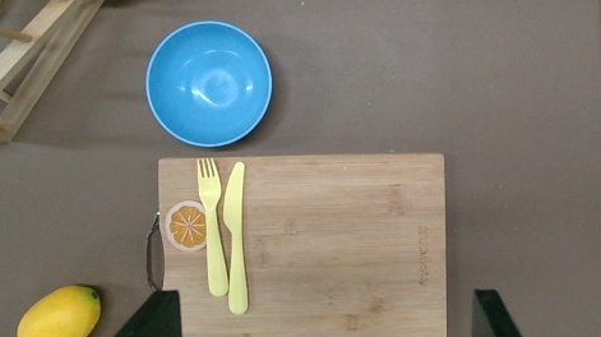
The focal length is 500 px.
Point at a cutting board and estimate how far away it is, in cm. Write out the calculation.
Position in the image: (329, 249)
Edges: (163, 261), (445, 255)
Apparent size = √((445 − 163)² + (261 − 255)²) = 282 px
Physical size ≈ 32.5 cm
Depth = focal length × physical size ÷ apparent size = 500 × 32.5 ÷ 282 = 57.6 cm
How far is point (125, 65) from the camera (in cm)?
58.0
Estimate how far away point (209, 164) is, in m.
0.565
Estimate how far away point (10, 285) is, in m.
0.576
